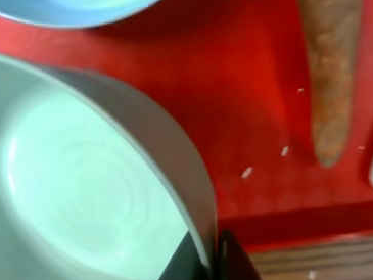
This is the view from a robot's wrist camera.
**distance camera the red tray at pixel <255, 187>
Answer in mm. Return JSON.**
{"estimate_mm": 183}

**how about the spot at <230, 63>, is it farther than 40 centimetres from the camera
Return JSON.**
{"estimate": false}

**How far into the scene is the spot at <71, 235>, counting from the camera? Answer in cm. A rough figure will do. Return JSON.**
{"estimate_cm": 15}

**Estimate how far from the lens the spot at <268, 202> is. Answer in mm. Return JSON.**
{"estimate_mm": 186}

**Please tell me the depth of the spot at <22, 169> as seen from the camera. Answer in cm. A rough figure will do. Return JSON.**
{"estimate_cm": 14}

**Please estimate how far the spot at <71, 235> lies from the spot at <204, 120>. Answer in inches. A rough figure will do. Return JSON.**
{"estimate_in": 3}

